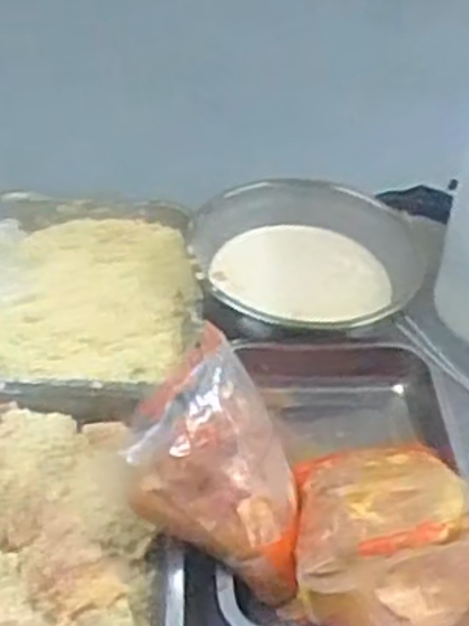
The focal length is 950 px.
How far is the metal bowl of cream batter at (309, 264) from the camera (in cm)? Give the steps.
Endpoints: (193, 256), (426, 256)
Physical size ~ 23.6 cm
Size in pixels = 426 - 193 = 233 px
Depth = focal length * physical size / size in pixels = 950 * 23.6 / 233 = 96.2 cm
